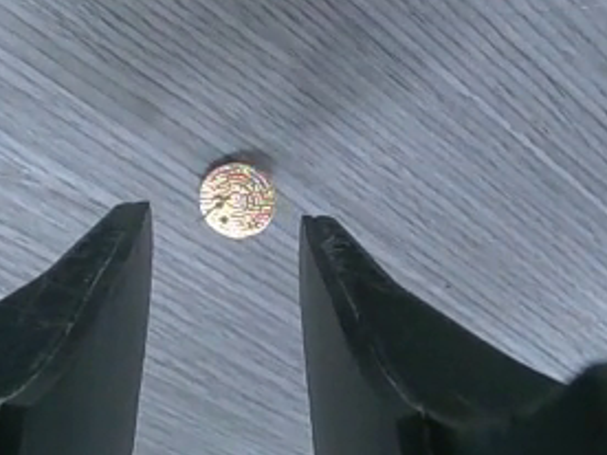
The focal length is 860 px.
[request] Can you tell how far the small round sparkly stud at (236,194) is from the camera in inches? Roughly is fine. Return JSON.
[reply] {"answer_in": 7}
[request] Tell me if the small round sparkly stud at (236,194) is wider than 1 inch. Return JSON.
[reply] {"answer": false}
